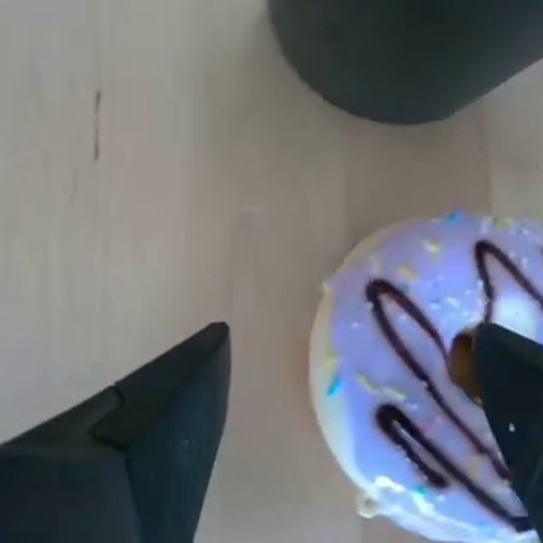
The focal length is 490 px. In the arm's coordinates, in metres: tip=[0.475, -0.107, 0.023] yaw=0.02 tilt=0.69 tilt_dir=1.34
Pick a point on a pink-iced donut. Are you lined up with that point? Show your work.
Pink-iced donut: pixel (401, 350)
Spot straight below the gripper: (342, 355)
Error right in the image ~ 0.013 m
Error up in the image ~ 0.002 m
Image right, in the arm's axes = (cos(yaw), sin(yaw)) = (cos(0.02), sin(0.02)) = (1.000, 0.020)
Image up, in the arm's axes = (-sin(yaw), cos(yaw)) = (-0.020, 1.000)
Move = error right * image right + error up * image up = 0.013 * (1.000, 0.020) + 0.002 * (-0.020, 1.000) = (0.013, 0.002) m
Goal = tip + move = (0.475, -0.107) + (0.013, 0.002) = (0.488, -0.105) m
Distance to move = sqrt(0.013**2 + 0.002**2) = 0.013 m
Lined up (within 0.02 m)? 0.013 < 0.02, so yes
